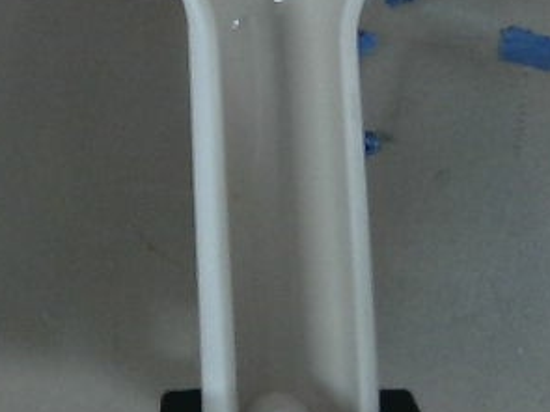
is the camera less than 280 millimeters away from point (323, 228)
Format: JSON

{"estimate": true}

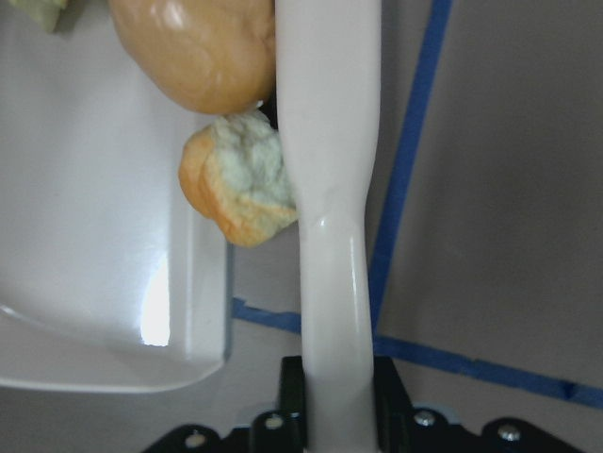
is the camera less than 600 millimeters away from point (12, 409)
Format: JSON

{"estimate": true}

